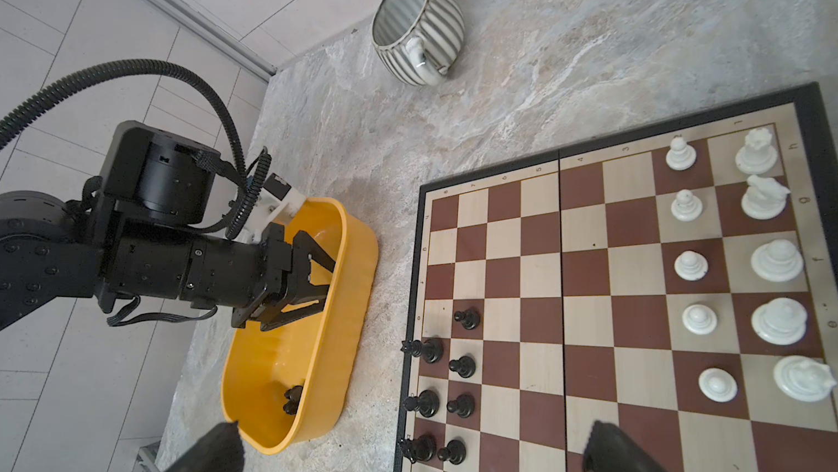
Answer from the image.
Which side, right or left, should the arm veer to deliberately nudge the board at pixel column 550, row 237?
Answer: right
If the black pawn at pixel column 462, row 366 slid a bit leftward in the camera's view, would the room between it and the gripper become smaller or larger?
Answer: smaller
